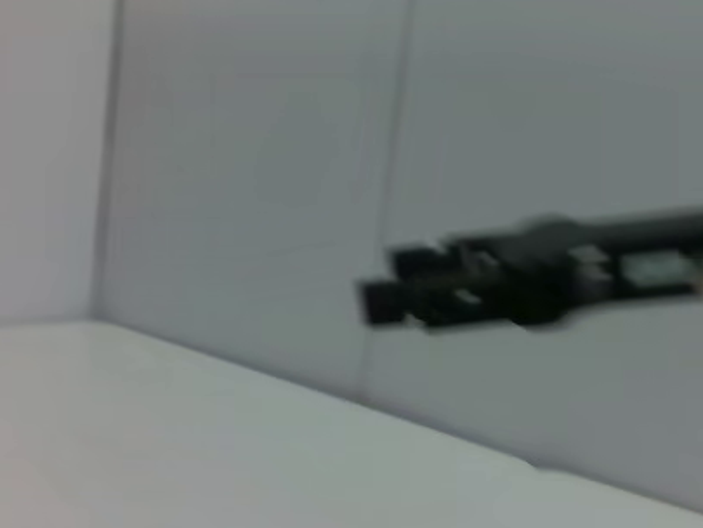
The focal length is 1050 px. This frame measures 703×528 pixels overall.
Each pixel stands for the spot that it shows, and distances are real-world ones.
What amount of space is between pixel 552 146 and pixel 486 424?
0.25 m

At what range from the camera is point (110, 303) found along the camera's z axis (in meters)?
1.22

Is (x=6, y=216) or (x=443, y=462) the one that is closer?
(x=443, y=462)

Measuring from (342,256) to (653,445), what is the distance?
34.2 cm

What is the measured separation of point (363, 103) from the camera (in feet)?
3.31

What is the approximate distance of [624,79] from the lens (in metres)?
0.86

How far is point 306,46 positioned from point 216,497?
20.02 inches

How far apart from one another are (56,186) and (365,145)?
0.37 m

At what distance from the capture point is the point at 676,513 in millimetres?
812

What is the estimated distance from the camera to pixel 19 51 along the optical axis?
1.10 metres

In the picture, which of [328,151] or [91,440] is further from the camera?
[328,151]

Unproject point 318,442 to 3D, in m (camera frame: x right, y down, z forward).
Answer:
(-0.027, 0.147, 0.867)

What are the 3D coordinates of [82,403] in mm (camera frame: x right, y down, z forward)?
(-225, 117, 878)

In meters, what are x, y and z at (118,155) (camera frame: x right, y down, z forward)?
(-0.265, -0.124, 1.208)

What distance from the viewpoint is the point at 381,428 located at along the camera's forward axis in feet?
3.08

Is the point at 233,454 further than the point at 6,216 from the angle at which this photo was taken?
No

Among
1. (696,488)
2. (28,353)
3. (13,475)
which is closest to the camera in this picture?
(13,475)

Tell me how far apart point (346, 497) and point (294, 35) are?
50.5 cm

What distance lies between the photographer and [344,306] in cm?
102.6

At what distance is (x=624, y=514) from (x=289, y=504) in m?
0.26

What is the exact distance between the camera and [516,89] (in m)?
0.91

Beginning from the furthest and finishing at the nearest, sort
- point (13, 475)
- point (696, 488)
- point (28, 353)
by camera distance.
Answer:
point (28, 353) → point (696, 488) → point (13, 475)

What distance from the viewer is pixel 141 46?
118.0 centimetres
